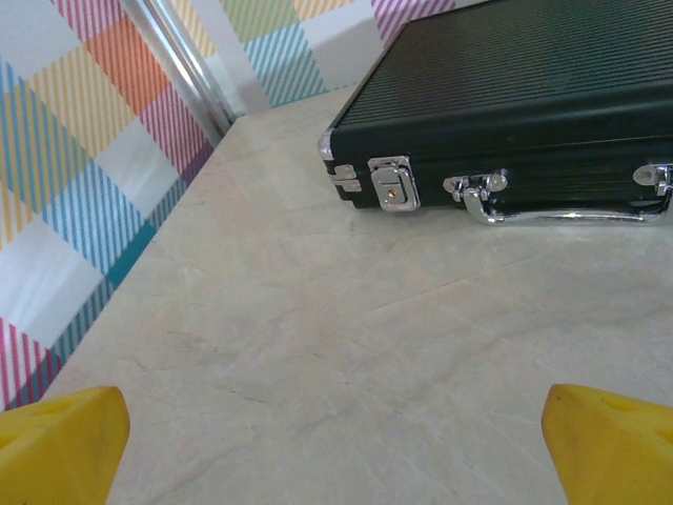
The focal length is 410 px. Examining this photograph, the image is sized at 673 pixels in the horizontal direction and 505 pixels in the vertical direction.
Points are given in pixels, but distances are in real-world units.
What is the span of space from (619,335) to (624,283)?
0.098 ft

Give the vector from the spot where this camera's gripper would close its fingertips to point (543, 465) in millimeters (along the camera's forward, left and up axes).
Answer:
(68, -83, -48)

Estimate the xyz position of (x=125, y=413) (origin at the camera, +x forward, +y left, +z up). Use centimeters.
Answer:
(9.6, 4.8, -3.7)

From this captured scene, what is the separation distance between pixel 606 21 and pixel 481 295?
17.8 centimetres

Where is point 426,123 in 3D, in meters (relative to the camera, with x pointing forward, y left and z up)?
(0.238, -0.055, 0.075)

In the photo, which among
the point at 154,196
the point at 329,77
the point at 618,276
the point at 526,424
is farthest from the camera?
the point at 329,77

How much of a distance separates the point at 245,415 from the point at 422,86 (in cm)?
23.2

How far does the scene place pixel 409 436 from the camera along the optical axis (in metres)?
0.19

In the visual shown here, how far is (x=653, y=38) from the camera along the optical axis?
21.0 centimetres

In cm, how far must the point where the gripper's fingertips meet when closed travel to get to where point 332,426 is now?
12.4

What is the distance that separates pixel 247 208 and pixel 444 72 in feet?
0.68

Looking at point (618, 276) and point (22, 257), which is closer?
point (618, 276)

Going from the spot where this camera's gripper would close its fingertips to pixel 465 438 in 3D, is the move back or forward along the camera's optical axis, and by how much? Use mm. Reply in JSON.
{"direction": "forward", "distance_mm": 86}

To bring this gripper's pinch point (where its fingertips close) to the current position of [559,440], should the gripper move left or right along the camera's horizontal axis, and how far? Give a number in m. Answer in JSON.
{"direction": "right", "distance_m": 0.049}

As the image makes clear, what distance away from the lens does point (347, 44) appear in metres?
0.50

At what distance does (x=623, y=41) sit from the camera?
21.9 centimetres

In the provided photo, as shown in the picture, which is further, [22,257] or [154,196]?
[154,196]

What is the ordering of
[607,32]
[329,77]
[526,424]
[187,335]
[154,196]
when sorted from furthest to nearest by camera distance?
[329,77] > [154,196] > [187,335] > [607,32] > [526,424]

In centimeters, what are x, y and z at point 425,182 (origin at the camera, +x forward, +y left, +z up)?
(25.5, -5.9, 4.4)

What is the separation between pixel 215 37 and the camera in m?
0.53

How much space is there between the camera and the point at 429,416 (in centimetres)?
19.1

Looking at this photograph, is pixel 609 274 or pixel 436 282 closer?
pixel 609 274

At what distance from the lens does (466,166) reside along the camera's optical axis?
0.24 meters

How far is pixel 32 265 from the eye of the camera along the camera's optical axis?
36.5 cm

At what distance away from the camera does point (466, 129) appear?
22.4 cm

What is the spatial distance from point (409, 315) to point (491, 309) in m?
0.04

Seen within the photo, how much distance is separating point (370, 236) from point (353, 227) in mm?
19
